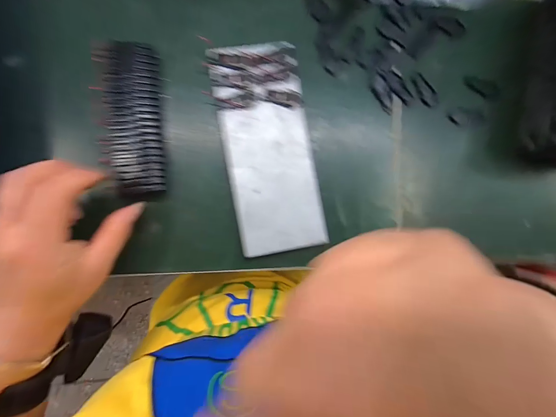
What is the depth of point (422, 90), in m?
0.27
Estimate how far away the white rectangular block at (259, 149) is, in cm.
25.2
